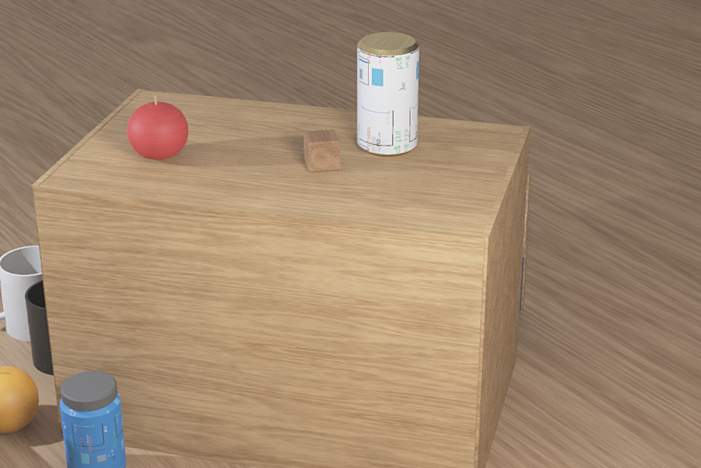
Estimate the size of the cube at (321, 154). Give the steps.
Real size: about 4.3 cm
Opposite edges: (320, 130), (323, 170)
Apparent size = sqrt((323 - 320)^2 + (170 - 130)^2) = 40 px
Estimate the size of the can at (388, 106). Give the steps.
Real size: about 13.3 cm
Opposite edges: (388, 32), (388, 156)
Apparent size = 156 - 32 = 124 px
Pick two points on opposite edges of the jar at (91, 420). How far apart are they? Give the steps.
Real size: about 6.3 cm
Opposite edges: (62, 423), (121, 418)
Apparent size = sqrt((121 - 62)^2 + (423 - 418)^2) = 59 px
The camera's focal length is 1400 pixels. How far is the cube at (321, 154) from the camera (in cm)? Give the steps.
Distance from the camera = focal length * real size / apparent size = 1400 * 4.3 / 40 = 150.5 cm
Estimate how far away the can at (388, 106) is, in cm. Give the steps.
Distance from the camera = focal length * real size / apparent size = 1400 * 13.3 / 124 = 150.2 cm
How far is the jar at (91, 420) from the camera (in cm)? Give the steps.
Distance from the camera = focal length * real size / apparent size = 1400 * 6.3 / 59 = 149.5 cm
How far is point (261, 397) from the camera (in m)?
1.499
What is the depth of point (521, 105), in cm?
250.2
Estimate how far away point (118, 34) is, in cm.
285.8
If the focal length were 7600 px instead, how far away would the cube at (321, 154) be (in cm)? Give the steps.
Distance from the camera = focal length * real size / apparent size = 7600 * 4.3 / 40 = 817.0 cm
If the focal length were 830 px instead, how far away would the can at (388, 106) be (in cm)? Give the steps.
Distance from the camera = focal length * real size / apparent size = 830 * 13.3 / 124 = 89.0 cm
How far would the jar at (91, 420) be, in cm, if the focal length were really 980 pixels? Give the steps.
Distance from the camera = focal length * real size / apparent size = 980 * 6.3 / 59 = 104.6 cm
